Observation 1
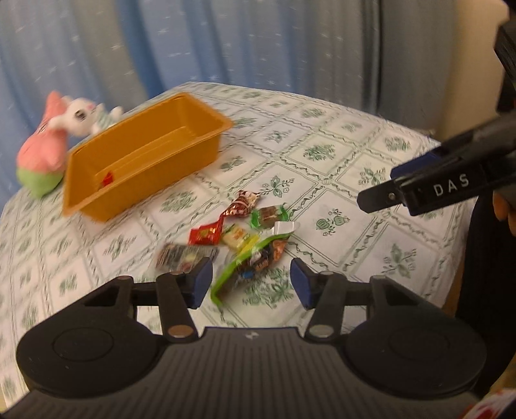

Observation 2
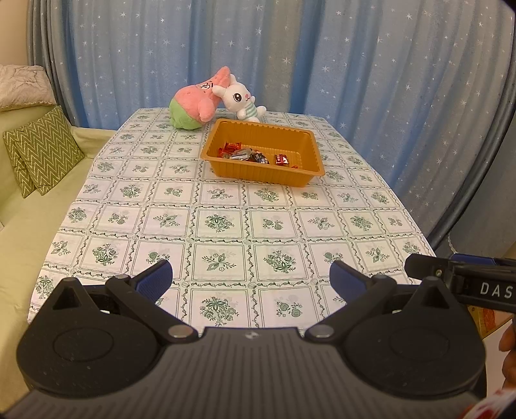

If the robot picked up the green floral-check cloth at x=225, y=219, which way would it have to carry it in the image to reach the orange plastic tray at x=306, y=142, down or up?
Up
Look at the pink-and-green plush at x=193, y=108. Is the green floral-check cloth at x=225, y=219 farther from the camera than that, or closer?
Closer
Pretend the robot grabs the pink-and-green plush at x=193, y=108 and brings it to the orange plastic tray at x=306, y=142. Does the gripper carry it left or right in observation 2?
Right
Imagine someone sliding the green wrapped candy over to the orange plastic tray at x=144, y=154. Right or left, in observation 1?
Left
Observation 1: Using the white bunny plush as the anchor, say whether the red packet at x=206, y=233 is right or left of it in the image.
Right
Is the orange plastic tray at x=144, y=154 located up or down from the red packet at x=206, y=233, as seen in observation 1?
Up
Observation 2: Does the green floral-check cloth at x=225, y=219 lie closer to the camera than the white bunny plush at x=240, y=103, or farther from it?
Closer
